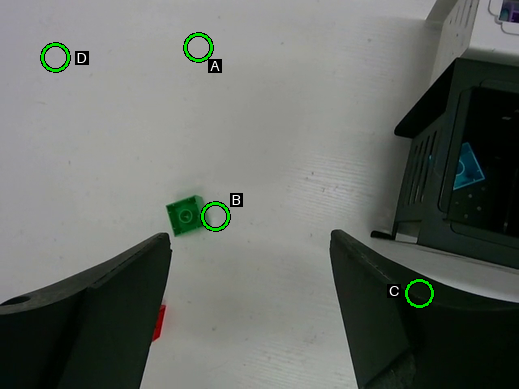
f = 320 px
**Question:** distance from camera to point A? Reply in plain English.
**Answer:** Looking through the camera, point A is about 340 mm away.

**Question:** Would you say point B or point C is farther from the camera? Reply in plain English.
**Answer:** Given point B and point C, the farther one from the lens is point B.

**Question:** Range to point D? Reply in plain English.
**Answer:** Point D appears at a camera distance of 365 mm.

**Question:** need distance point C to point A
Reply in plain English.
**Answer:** From point C to point A it is 338 mm.

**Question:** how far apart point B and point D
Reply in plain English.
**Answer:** The 3D distance between point B and point D comes to 266 mm.

